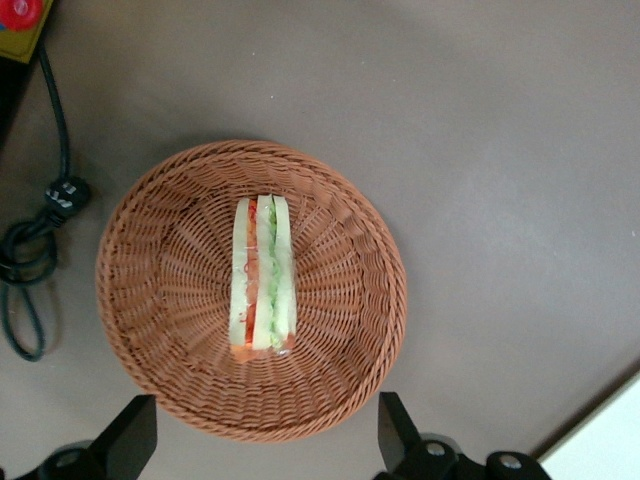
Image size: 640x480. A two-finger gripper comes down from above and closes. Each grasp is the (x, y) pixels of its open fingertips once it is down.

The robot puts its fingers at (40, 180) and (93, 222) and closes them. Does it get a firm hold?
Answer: Yes

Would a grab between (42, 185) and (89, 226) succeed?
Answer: Yes

